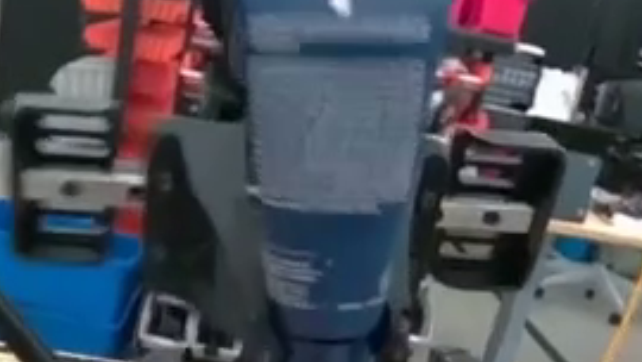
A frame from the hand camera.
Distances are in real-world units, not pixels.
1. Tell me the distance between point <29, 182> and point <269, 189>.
about 10.6 cm
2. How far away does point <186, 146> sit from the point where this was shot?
about 22.6 cm
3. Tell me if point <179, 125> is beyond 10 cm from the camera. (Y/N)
Y
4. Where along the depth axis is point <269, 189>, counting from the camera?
about 17.2 cm
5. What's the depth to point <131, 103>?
about 261.1 cm
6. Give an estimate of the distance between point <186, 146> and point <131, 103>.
about 247.7 cm
